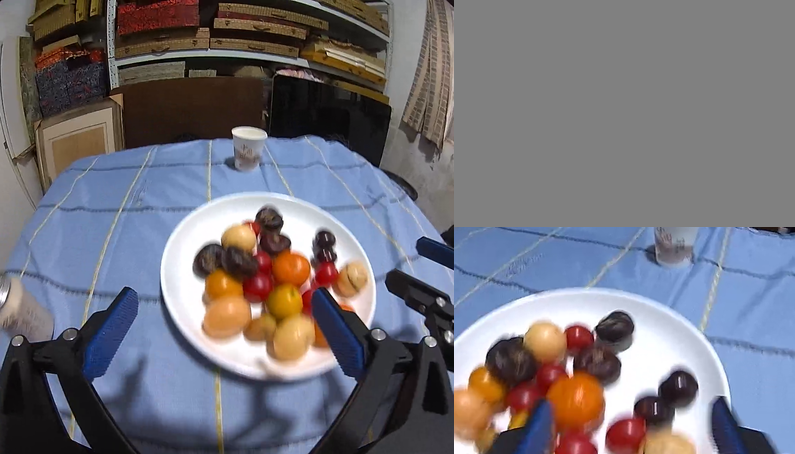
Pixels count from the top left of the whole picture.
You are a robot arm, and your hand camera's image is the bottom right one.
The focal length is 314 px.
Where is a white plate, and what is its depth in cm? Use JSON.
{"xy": [681, 343], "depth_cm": 28.8}
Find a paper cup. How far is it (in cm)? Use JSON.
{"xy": [676, 241], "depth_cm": 41.6}
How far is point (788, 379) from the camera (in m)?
0.283
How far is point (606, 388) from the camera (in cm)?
27.3
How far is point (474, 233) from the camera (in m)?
0.559
